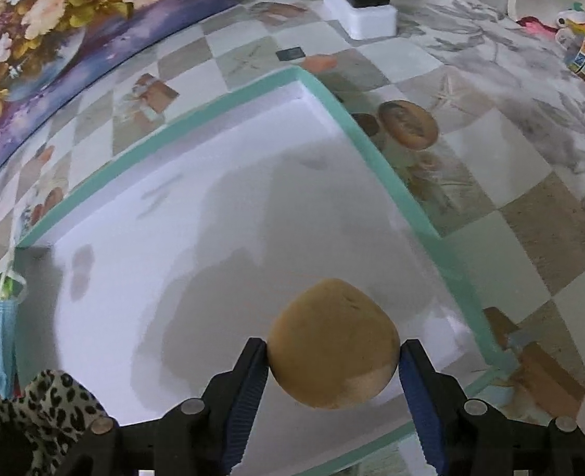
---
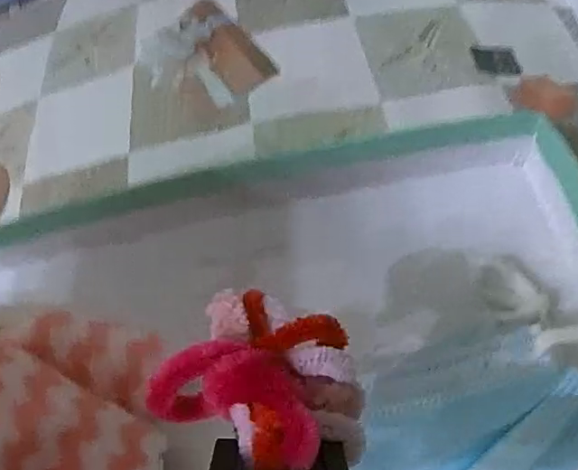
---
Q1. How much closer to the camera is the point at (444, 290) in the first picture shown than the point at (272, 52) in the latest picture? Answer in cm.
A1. 13.8 cm.

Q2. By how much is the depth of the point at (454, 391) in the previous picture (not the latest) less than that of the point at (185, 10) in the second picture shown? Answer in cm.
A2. 24.5 cm.

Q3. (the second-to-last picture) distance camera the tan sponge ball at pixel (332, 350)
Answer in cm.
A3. Approximately 11.0 cm.

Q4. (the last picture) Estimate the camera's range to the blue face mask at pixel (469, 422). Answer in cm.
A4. Approximately 15.2 cm.

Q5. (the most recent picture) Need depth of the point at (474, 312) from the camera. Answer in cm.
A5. Approximately 19.5 cm.

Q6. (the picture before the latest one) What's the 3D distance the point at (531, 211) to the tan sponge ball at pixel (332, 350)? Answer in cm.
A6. Approximately 16.3 cm.

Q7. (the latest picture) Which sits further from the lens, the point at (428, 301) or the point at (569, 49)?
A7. The point at (569, 49).

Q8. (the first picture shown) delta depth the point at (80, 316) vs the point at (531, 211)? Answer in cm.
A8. Approximately 3.4 cm.

